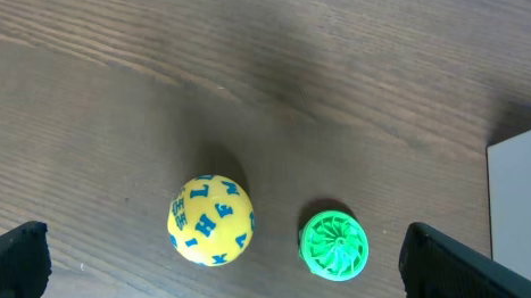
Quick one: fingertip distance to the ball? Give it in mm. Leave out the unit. 161
